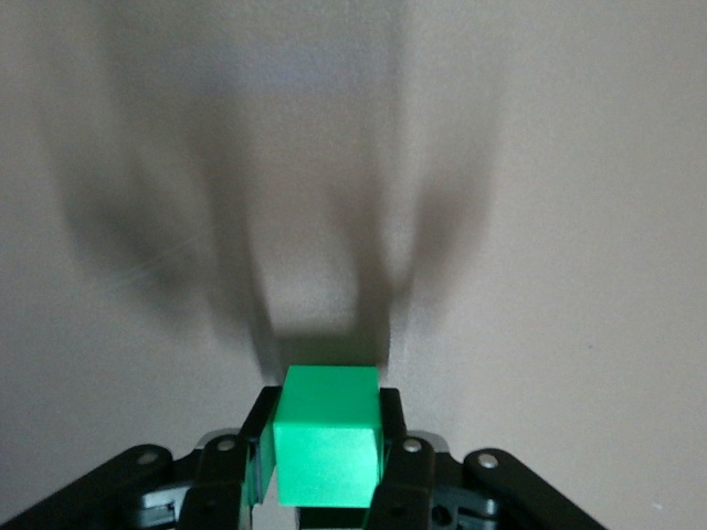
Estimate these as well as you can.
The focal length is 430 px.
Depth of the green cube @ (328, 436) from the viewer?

12.9 cm

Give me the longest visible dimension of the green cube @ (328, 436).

4.8 cm

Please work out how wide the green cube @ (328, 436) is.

3.3 cm

